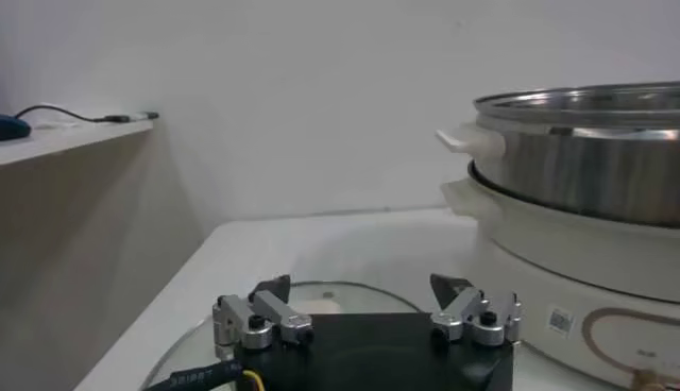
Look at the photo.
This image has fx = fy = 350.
Tell me the distance between the camera and pixel 85,92.
62.7 cm
Please report the distance between the lens and pixel 162,91.
62.4 cm
What's farther from the viewpoint: pixel 427,309 or pixel 52,287?
Pixel 52,287
What's the distance from my viewpoint to pixel 417,169?
66.3 cm
what depth is pixel 197,164 at
66.7 cm
depth of pixel 422,191
67.8 cm
How far apart are pixel 197,164 and pixel 85,92 in real space, point to point?
23.0 cm
